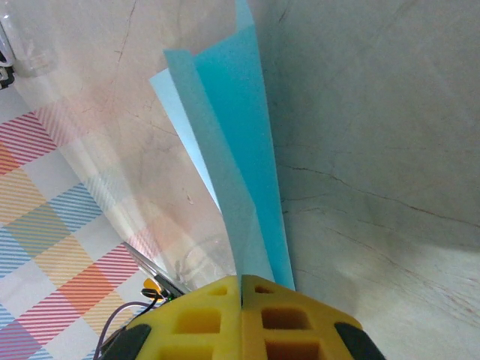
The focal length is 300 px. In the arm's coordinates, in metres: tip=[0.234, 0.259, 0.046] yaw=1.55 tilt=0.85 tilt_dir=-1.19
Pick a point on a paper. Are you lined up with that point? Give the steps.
Paper: pixel (244, 150)
Going straight down, the gripper lands at: (310, 226)
Gap right in the image ≈ -0.023 m
Gap up in the image ≈ 0.031 m
Image right, in the arm's axes = (cos(yaw), sin(yaw)) = (cos(1.55), sin(1.55)) = (0.021, 1.000)
Image up, in the arm's axes = (-sin(yaw), cos(yaw)) = (-1.000, 0.021)
Move = gap right × image right + gap up × image up = -0.023 × (0.021, 1.000) + 0.031 × (-1.000, 0.021) = (-0.031, -0.022) m
Goal = tip + move = (0.234, 0.259) + (-0.031, -0.022) = (0.203, 0.237) m
Length of the move = √((-0.031)² + (-0.022)²) = 0.038 m
Lined up (within 0.02 m)? 0.038 ≥ 0.02, so no
